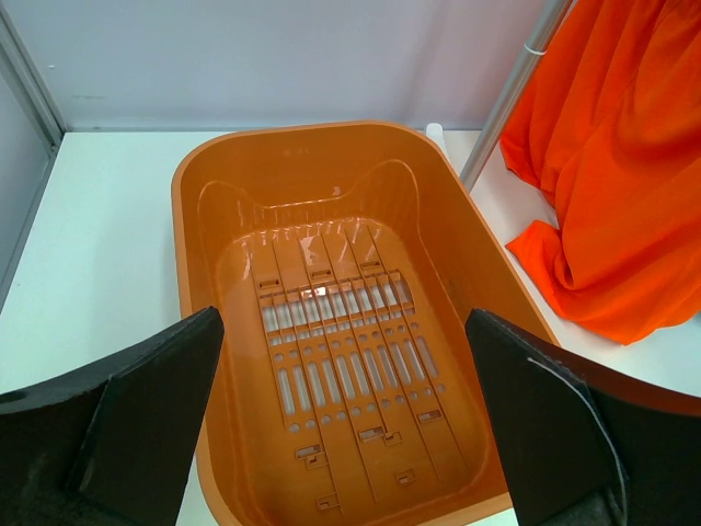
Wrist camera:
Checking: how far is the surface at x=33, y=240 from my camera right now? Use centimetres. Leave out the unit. 52.6
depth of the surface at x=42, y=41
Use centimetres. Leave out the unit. 55.9
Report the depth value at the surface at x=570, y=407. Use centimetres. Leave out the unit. 8.4
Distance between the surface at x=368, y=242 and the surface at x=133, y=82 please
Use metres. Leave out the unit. 0.424
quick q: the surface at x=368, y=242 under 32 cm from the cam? No.
